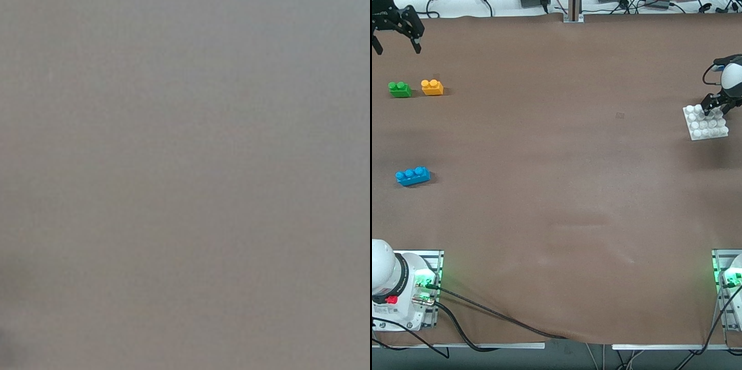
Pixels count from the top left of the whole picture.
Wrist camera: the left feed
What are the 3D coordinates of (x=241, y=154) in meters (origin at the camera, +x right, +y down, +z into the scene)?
(0.041, -0.023, 0.552)

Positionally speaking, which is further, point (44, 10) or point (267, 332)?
point (267, 332)

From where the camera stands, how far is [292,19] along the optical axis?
0.533m

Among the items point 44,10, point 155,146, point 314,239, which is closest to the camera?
point 44,10

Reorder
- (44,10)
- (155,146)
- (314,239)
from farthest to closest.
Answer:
(314,239) → (155,146) → (44,10)

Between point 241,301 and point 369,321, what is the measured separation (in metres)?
0.110

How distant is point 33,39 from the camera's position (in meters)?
0.505

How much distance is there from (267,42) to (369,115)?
97 mm

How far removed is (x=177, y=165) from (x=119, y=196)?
0.165 ft

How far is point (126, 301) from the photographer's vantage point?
56.8 centimetres

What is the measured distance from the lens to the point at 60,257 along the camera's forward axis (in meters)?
0.550

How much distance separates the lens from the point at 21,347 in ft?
1.849

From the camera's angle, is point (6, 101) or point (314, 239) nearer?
point (6, 101)

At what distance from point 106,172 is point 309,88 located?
6.38 inches

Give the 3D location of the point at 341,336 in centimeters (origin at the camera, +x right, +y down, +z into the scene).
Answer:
(12.9, 12.7, 60.6)

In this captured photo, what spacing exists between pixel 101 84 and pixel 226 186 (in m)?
0.125

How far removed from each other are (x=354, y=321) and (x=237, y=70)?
23.3cm

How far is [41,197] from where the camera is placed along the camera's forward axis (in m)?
0.535

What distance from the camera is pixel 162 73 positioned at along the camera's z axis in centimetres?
52.7

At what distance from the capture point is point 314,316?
1.961 feet

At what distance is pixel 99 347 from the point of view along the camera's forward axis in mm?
575

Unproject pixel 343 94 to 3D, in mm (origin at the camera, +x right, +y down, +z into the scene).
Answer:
(115, -67, 552)

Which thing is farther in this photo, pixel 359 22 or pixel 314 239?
pixel 314 239
